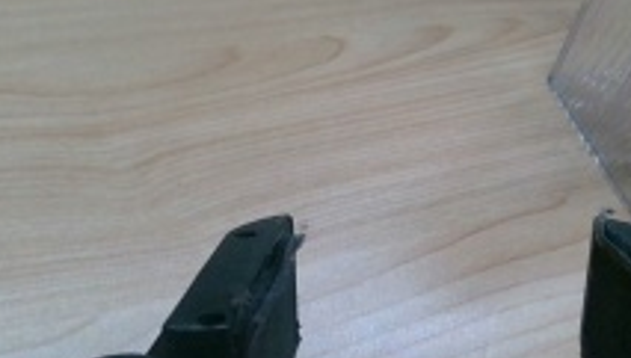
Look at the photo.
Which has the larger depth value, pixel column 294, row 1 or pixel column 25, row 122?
pixel column 294, row 1

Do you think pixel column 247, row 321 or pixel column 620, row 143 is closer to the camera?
pixel column 247, row 321

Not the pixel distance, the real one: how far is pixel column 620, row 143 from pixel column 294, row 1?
5.5 in

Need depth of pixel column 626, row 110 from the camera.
8.6 in

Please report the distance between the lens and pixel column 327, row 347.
6.9 in

